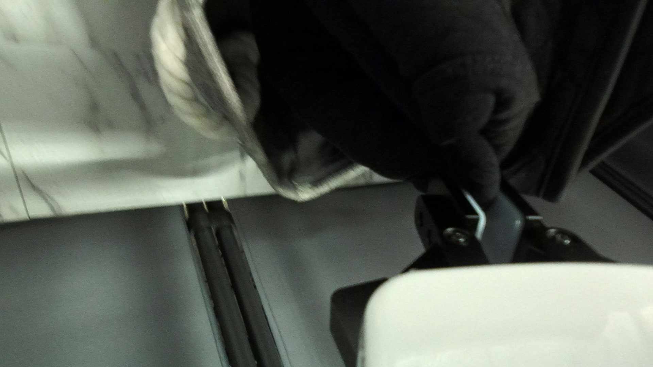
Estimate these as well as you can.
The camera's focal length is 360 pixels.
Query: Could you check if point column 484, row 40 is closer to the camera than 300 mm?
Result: yes
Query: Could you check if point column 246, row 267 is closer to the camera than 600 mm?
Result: yes
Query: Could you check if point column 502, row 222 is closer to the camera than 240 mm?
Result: yes
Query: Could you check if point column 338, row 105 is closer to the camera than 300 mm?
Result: yes
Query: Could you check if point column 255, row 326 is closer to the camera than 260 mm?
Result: no
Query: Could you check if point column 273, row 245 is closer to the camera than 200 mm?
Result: no
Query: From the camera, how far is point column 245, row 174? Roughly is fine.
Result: 388 mm
